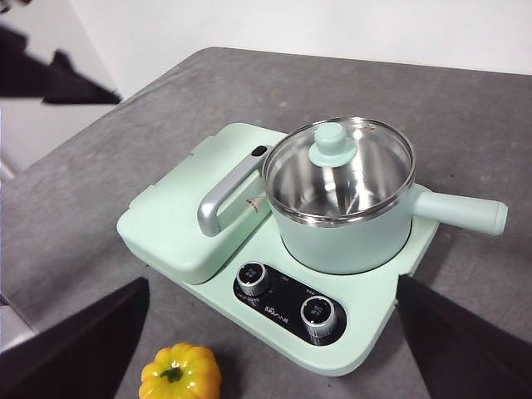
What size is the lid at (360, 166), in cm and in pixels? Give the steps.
True span ≈ 15.3 cm
Edge pixels: (266, 186), (414, 156)
Span in pixels = sqrt((414 - 266)^2 + (186 - 156)^2) = 151 px
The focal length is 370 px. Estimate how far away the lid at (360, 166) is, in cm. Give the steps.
Depth = focal length * true span / span in pixels = 370 * 15.3 / 151 = 37.5 cm
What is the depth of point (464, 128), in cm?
59.6
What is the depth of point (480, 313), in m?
0.394
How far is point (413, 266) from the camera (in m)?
0.395
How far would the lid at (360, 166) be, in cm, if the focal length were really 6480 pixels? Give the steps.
Depth = focal length * true span / span in pixels = 6480 * 15.3 / 151 = 656.6 cm
